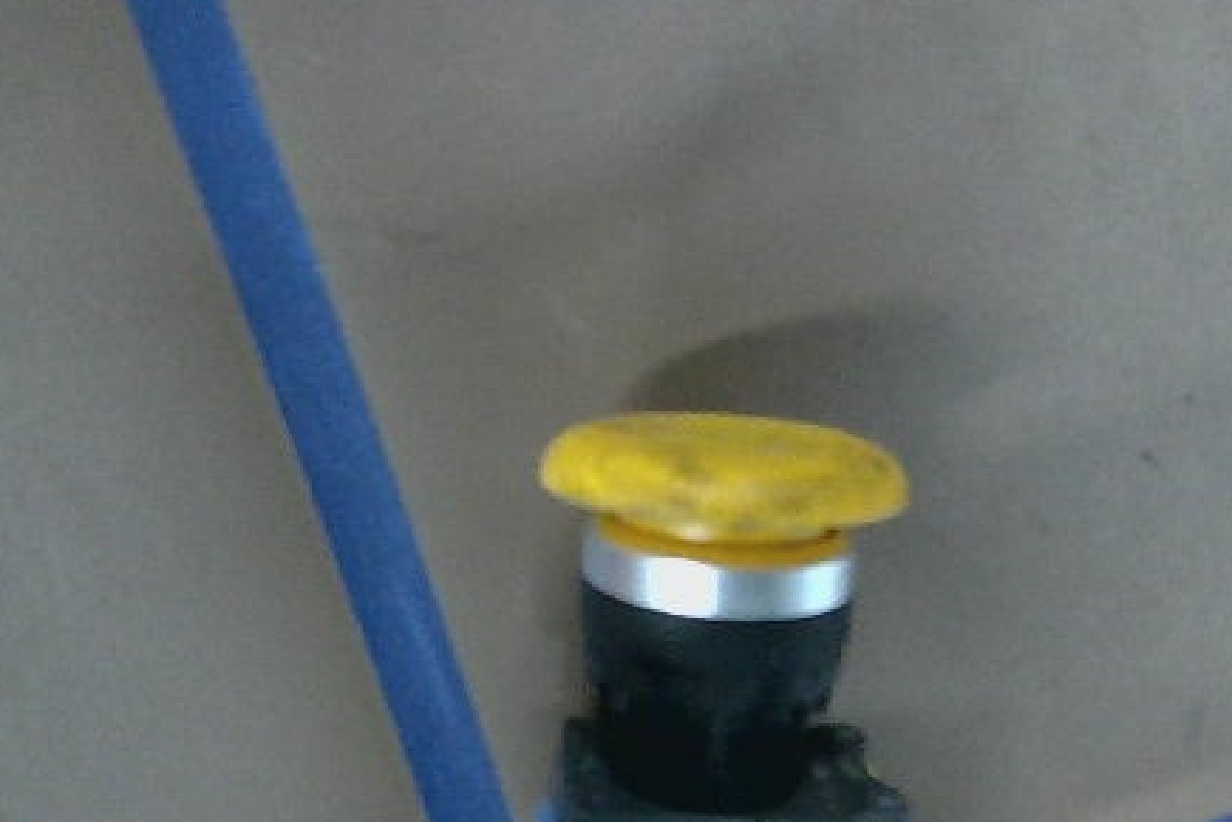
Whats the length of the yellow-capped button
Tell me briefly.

Measured along its longest side, the yellow-capped button is about 4.0 cm.

